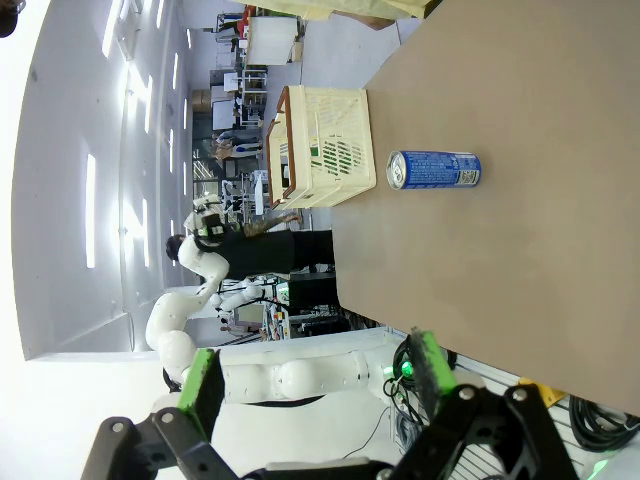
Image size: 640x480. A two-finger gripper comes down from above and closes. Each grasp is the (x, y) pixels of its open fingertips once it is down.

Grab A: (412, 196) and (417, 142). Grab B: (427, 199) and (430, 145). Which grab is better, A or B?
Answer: A

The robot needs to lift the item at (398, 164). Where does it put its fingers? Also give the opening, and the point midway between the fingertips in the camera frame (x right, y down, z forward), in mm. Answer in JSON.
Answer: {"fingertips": [[415, 143], [415, 195]], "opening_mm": 72, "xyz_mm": [132, -106, 475]}

